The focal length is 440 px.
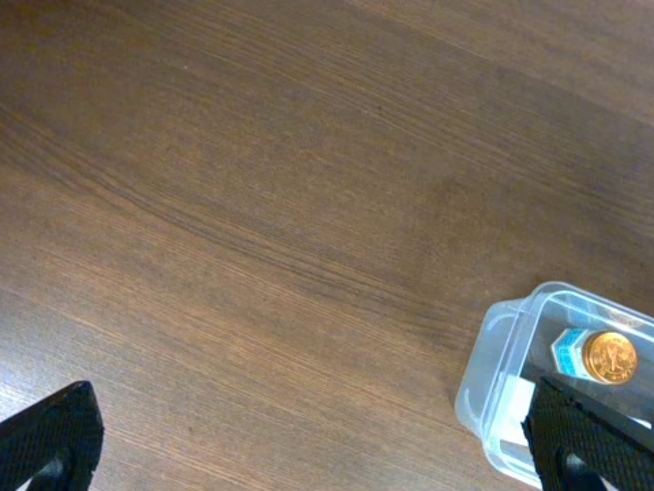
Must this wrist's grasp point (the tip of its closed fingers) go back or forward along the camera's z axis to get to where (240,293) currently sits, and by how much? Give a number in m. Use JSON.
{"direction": "forward", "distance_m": 0.294}

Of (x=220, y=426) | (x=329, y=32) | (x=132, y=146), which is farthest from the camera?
(x=329, y=32)

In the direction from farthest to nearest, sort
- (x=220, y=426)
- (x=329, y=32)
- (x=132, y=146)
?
1. (x=329, y=32)
2. (x=132, y=146)
3. (x=220, y=426)

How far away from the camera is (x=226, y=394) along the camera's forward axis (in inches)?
14.82

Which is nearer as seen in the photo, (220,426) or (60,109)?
(220,426)

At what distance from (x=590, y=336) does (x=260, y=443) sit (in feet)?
0.925

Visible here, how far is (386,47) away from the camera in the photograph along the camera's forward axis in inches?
16.99

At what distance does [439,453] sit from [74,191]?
396 millimetres

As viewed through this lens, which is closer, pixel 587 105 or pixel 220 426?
pixel 220 426

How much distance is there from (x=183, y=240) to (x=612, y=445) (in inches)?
14.49

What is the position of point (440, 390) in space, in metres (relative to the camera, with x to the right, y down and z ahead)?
(0.099, 0.127, 0.388)

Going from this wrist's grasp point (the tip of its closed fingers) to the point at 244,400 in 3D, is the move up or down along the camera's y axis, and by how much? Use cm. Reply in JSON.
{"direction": "down", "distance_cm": 9.9}

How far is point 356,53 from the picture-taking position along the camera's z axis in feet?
1.407

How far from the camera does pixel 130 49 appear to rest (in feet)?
1.364

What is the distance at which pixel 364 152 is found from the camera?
1.361ft

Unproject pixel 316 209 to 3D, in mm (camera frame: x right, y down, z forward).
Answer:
(-10, -33, 404)

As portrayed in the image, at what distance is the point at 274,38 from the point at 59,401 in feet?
1.360

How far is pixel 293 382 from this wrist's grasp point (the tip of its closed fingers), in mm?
299

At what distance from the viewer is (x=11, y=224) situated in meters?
0.385

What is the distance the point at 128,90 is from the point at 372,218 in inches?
10.14

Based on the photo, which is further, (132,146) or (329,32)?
(329,32)

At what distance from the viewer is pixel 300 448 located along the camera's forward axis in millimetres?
374

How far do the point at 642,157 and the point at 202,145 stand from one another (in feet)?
1.384

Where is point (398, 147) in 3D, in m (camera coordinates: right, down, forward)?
(0.067, -0.091, 0.417)

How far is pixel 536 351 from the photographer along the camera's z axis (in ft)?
1.291

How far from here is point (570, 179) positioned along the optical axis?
1.387 ft

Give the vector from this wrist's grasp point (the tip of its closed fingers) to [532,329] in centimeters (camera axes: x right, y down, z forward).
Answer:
(14.1, 2.3, 20.4)
